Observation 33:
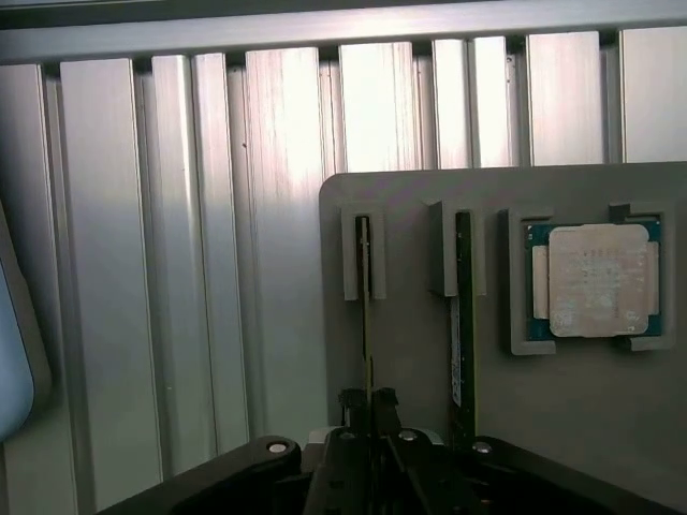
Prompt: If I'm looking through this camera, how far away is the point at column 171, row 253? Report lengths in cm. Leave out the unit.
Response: 18.2

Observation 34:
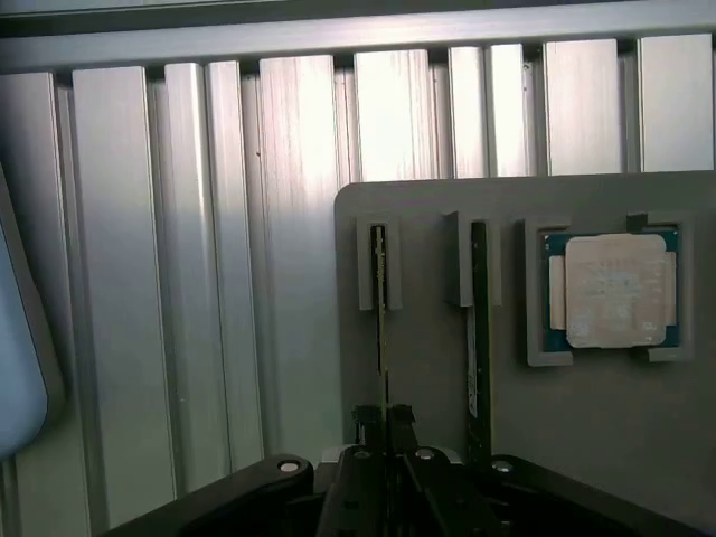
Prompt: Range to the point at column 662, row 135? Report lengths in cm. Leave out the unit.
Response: 18.4

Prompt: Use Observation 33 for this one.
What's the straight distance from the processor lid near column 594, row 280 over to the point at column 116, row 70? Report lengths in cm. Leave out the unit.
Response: 21.4

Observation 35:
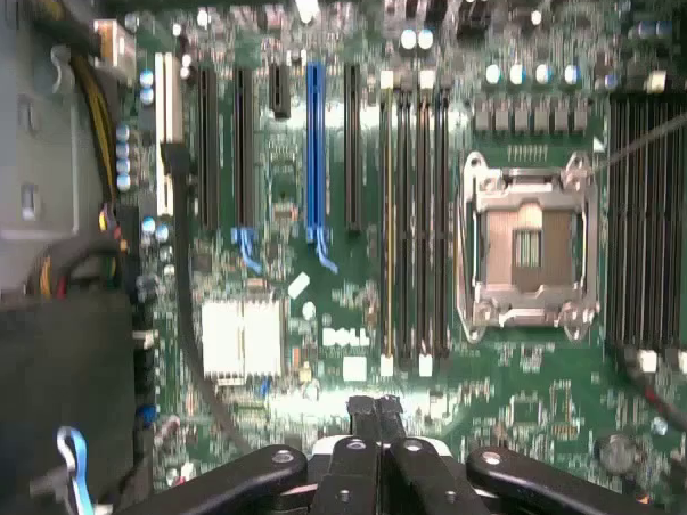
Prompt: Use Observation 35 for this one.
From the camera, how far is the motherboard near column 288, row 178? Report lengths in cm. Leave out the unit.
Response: 25.4

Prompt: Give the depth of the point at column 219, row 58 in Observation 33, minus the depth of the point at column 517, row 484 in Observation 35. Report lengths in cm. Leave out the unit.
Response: 8.9

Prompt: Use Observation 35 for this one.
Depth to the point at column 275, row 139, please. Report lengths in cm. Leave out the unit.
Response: 25.5

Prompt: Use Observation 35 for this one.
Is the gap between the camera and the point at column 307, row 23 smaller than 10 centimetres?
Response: Nope.

